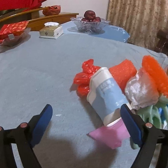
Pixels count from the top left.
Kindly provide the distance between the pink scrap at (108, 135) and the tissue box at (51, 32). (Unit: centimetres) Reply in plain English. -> Straight-line distance, the pink scrap at (108, 135) to the tissue box at (51, 32): 51.9 centimeters.
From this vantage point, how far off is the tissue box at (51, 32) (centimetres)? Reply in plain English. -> The camera is separated from the tissue box at (51, 32) by 44.7 centimeters.
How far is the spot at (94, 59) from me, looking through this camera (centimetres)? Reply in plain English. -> The spot at (94, 59) appears at a camera distance of 32.5 centimeters.
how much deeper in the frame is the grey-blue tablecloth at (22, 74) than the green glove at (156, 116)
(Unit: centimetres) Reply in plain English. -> From the camera, the grey-blue tablecloth at (22, 74) is more distant than the green glove at (156, 116) by 13.1 centimeters.
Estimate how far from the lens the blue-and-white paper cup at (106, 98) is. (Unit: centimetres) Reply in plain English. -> From where the picture was taken, the blue-and-white paper cup at (106, 98) is about 13.3 centimeters away.
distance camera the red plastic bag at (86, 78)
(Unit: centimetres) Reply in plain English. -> The depth of the red plastic bag at (86, 78) is 19.9 centimeters.
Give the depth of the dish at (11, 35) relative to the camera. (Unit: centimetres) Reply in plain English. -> The distance from the camera to the dish at (11, 35) is 34.5 centimeters.
